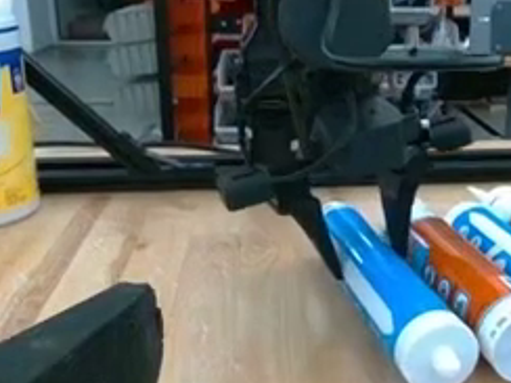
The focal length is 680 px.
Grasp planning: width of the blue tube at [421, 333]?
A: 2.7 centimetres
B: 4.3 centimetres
B
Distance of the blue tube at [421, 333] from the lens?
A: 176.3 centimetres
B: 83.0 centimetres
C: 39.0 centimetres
C
